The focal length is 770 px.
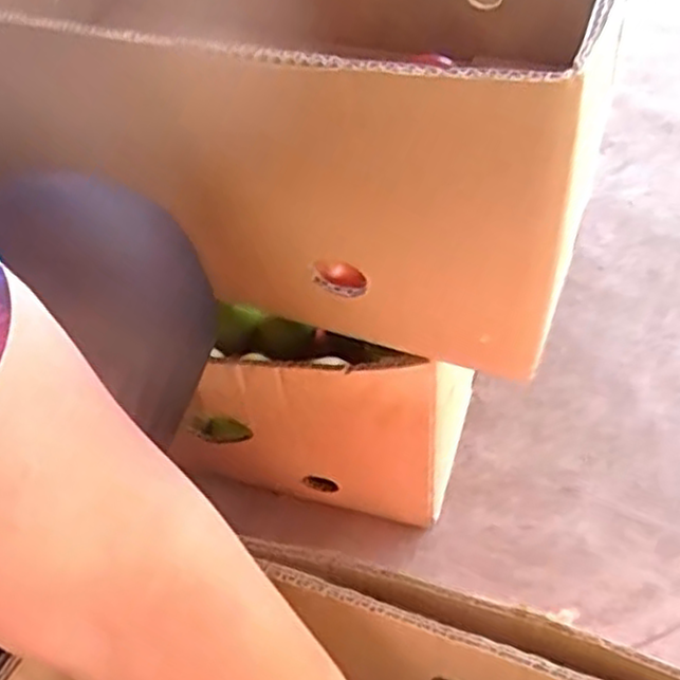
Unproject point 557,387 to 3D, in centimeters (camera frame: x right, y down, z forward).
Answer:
(19.8, 4.2, 71.8)

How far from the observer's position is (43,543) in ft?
0.75

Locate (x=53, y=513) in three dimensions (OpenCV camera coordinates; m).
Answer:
(-0.084, 0.050, 0.228)

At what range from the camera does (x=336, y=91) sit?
0.32 m

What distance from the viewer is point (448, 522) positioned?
653 mm

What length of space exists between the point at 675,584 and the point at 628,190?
473 mm

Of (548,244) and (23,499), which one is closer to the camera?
(23,499)

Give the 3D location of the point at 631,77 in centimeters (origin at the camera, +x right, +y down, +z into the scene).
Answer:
(41.8, -37.7, 109.5)

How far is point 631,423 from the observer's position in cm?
69.7

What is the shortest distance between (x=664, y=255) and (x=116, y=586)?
730 mm

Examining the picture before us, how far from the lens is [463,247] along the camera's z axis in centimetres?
38.0

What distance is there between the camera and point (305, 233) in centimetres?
41.2

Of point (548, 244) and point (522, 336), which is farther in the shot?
point (522, 336)

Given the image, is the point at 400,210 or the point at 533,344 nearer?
the point at 400,210

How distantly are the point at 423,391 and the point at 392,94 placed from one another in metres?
0.23

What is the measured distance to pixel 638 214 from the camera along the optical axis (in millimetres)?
879

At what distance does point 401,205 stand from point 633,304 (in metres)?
0.49

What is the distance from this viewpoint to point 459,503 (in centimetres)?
66.2

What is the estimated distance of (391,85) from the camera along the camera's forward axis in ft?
1.02

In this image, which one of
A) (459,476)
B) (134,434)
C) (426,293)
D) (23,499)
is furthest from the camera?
(459,476)

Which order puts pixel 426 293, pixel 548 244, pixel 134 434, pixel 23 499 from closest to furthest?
1. pixel 23 499
2. pixel 134 434
3. pixel 548 244
4. pixel 426 293

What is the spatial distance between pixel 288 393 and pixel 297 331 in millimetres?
187

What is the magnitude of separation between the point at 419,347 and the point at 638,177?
58.2 cm
